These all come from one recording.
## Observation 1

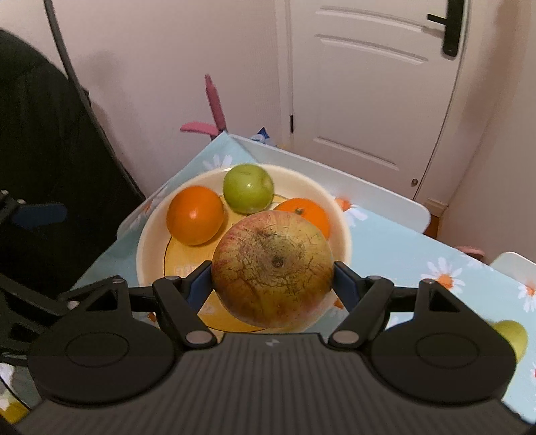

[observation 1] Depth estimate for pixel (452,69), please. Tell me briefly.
I'd say 661 mm.

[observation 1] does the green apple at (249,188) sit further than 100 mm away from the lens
yes

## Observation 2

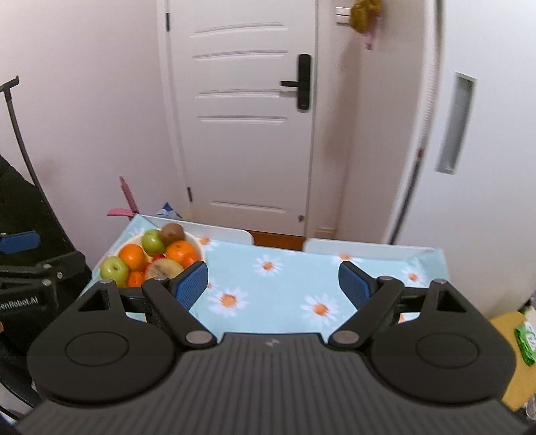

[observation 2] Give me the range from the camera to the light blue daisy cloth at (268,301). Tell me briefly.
396 mm from the camera.

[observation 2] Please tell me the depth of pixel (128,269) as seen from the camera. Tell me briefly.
Close to 378 mm.

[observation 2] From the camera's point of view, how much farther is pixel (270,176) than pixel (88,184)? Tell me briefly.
Roughly 613 mm.

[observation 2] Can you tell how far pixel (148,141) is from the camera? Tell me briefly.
Its depth is about 1176 mm.

